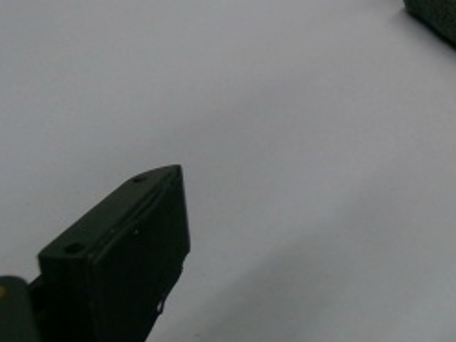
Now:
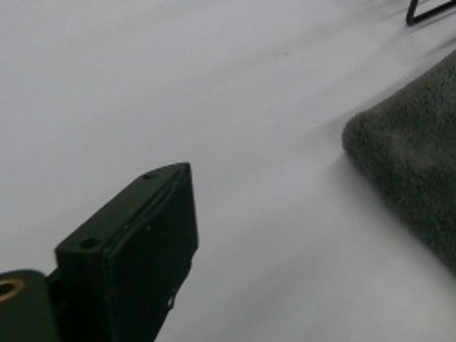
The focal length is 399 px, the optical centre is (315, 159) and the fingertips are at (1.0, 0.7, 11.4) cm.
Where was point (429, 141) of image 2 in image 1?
out of view
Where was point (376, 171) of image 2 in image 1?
[435, 2]
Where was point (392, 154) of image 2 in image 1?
out of view
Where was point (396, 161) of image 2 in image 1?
out of view
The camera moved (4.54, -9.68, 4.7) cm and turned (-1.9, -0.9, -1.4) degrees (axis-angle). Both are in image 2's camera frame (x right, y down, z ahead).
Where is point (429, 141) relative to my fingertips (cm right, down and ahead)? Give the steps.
Same point in image 1: out of view, so can't triangulate
Estimated depth ≈ 17.4 cm
Right of the camera = (x - centre x) * depth / focal length = (429 - 315) * 17.4 / 399 = 5.0 cm
Down from the camera = (y - centre y) * depth / focal length = (141 - 159) * 17.4 / 399 = -0.8 cm
From the fingertips = (right, down, depth) - fingertips = (5.0, -0.8, 17.4) - (1.0, 0.7, 11.4) = (4.0, -1.5, 6.0) cm
If I closed now, would that point be between the fingertips? no
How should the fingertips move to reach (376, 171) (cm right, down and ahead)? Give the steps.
Same point in image 1: (435, 2)
Lens distortion: small
Corrected for the turn = (435, 2) rotated by (1.9, 0.9, 1.4) degrees = (448, -11)
Disparity in y = -11 - 171 = -182 px
Pixels from centre = -11 - 159 = -170 px
Depth = (focal length * move down - pixels from centre * move ahead) / disparity = (399 * (-9.68) - (-170) * 4.7) / (-182) = (-3862.32 - (-799)) / (-182) = -3063.32 / (-182) = 16.8 cm
Right of the camera = (x - centre x) * depth / focal length = (376 - 315) * 16.8 / 399 = 2.6 cm
Down from the camera = (y - centre y) * depth / focal length = (171 - 159) * 16.8 / 399 = 0.5 cm
From the fingertips = (right, down, depth) - fingertips = (2.6, 0.5, 16.8) - (1.0, 0.7, 11.4) = (1.6, -0.2, 5.4) cm
If I closed now, would that point be between the fingertips? no
